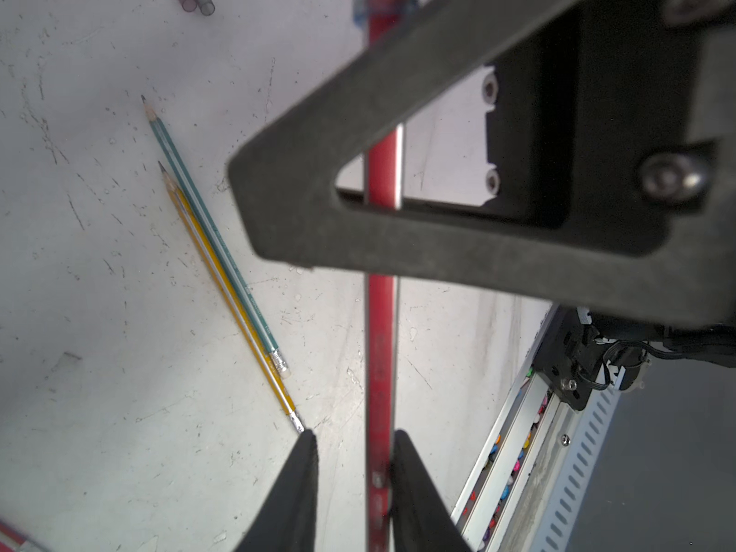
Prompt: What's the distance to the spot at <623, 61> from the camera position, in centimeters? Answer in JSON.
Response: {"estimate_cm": 4.8}

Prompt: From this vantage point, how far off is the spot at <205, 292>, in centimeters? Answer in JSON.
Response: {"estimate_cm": 19.3}

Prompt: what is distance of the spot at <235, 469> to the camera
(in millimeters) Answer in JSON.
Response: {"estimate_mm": 190}

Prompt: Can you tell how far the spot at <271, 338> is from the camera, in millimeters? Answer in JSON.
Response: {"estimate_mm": 201}

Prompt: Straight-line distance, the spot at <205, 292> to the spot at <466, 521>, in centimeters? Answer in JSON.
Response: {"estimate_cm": 26.4}

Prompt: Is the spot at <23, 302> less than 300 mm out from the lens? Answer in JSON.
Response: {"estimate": true}

